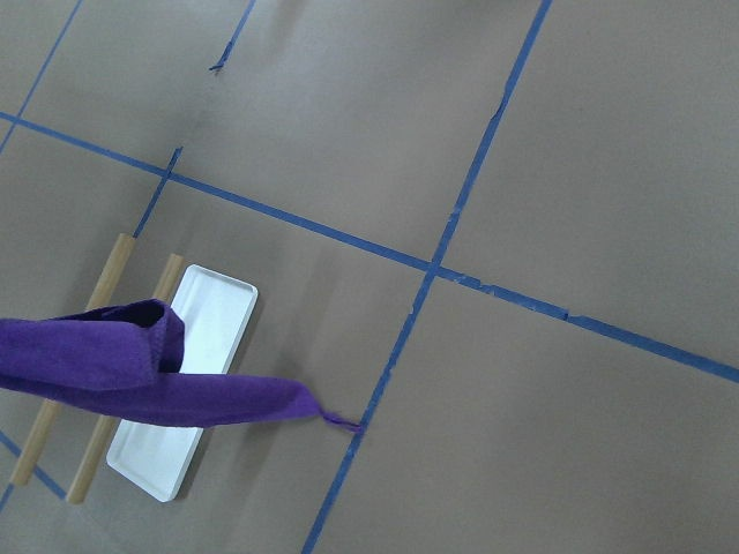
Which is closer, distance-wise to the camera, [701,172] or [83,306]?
[701,172]

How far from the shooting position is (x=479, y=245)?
49.9 centimetres

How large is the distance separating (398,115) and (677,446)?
15.82 inches

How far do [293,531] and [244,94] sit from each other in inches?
20.38

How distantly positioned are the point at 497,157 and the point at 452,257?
10.8cm

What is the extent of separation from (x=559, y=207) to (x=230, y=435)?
0.40 m

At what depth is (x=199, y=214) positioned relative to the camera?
0.66 m

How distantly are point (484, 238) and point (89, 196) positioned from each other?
0.58m

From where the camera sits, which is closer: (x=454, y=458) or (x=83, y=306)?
(x=454, y=458)

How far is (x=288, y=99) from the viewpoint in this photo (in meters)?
0.65

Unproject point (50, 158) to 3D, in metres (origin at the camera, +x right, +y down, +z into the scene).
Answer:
(-0.500, -0.182, 0.830)

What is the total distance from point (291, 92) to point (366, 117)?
0.12 metres

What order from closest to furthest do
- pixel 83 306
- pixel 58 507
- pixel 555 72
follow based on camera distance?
pixel 555 72 < pixel 58 507 < pixel 83 306

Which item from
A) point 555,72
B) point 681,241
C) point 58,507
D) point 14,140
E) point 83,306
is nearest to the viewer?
point 681,241

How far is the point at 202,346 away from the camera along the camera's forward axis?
1.964 feet

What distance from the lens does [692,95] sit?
1.499ft

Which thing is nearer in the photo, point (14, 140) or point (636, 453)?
point (636, 453)

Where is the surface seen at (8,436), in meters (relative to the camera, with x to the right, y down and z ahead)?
(-0.476, 0.213, 0.698)

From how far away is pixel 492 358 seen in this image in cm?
46.5

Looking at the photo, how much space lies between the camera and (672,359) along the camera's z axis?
0.41 meters

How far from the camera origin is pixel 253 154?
2.138 ft

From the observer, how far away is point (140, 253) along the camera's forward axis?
2.251 ft

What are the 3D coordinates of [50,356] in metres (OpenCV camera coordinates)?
(-0.227, 0.057, 0.376)
